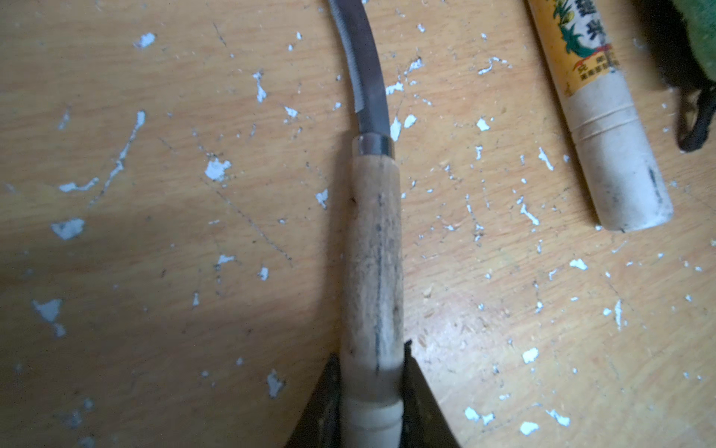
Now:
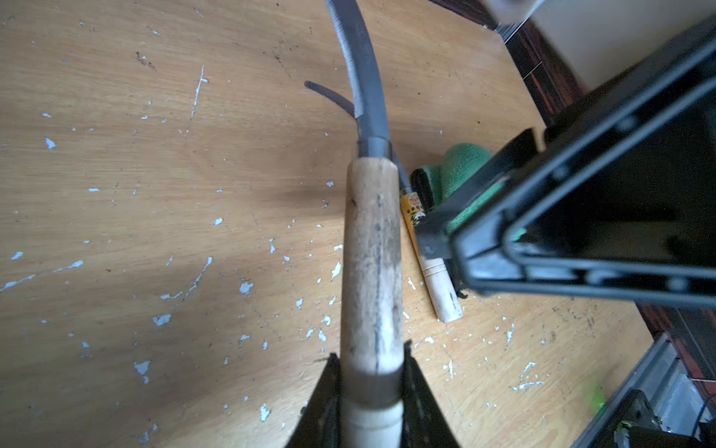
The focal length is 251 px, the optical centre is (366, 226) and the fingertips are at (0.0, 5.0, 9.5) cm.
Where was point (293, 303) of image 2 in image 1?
[311, 198]
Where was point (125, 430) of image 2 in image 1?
[41, 407]
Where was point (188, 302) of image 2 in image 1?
[111, 197]
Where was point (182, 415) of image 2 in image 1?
[132, 386]
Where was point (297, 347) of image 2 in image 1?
[324, 277]
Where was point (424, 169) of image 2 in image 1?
out of view
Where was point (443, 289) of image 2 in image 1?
[633, 162]
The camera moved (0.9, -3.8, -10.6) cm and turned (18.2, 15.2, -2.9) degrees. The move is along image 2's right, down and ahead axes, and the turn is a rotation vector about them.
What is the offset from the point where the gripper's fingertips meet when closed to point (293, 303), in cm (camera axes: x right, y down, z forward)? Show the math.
Match in image 1: (311, 198)
Lens distortion: small
Corrected for the turn = (311, 198) rotated by (-18.2, -15.2, 2.9) degrees = (233, 275)
Parallax in x = 233 - 293 = -60 px
Pixels from centre = 233 - 366 = -133 px
Depth = (focal length × move right - pixels from centre × move ahead) / parallax = (251 × 0.9 - (-133) × (-10.6)) / (-60) = (225.9 - 1409.8) / (-60) = -1183.9 / (-60) = 19.7 cm
Right of the camera ≈ -5.8 cm
Down from the camera ≈ 5.6 cm
From the fingertips = (right, down, depth) - fingertips = (-5.8, 5.6, 19.7) - (0.0, 5.0, 9.5) = (-5.8, 0.6, 10.2) cm
Would the fingertips close on that exact spot? no
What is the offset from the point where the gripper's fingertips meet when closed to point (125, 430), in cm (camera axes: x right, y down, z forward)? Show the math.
Match in image 1: (41, 407)
Lens distortion: small
Corrected for the turn = (41, 407) rotated by (-18.2, -15.2, 2.9) degrees = (-679, 824)
Parallax in x = -679 - 125 = -804 px
Pixels from centre = -679 - 366 = -1045 px
Depth = (focal length × move right - pixels from centre × move ahead) / parallax = (251 × 0.9 - (-1045) × (-10.6)) / (-804) = (225.9 - 11077) / (-804) = -10851.1 / (-804) = 13.5 cm
Right of the camera ≈ -13.1 cm
Down from the camera ≈ 10.2 cm
From the fingertips = (right, down, depth) - fingertips = (-13.1, 10.2, 13.5) - (0.0, 5.0, 9.5) = (-13.1, 5.2, 4.0) cm
Would the fingertips close on that exact spot? no
